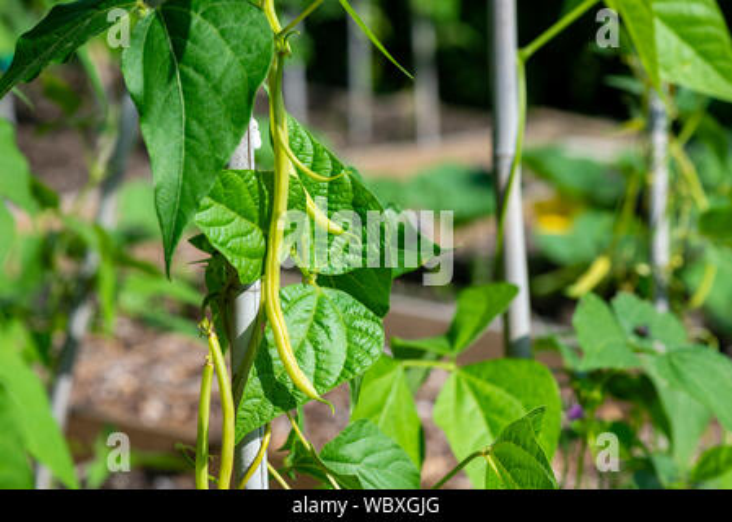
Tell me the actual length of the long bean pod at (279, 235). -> about 6.0 in
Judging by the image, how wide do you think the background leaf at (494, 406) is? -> about 2.6 in
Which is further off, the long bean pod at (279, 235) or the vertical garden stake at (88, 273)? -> the vertical garden stake
